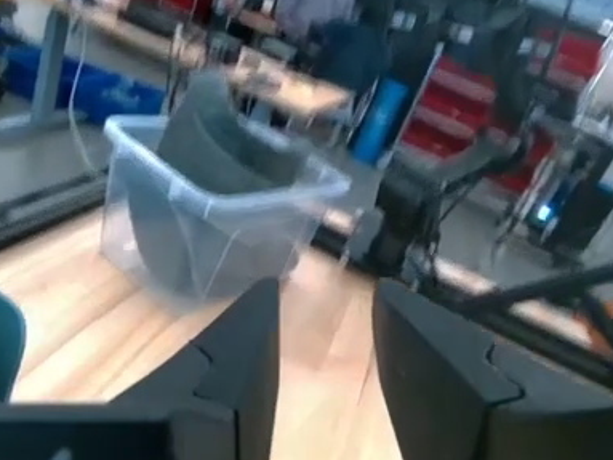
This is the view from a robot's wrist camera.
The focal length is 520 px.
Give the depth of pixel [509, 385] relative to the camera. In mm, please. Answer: 65mm.
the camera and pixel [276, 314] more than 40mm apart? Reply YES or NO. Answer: YES.
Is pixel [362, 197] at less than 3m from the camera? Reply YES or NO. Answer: NO.
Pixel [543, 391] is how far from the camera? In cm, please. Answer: 6.3cm.
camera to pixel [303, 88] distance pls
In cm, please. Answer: 224.1cm.
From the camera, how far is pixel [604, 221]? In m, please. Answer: 3.814m.
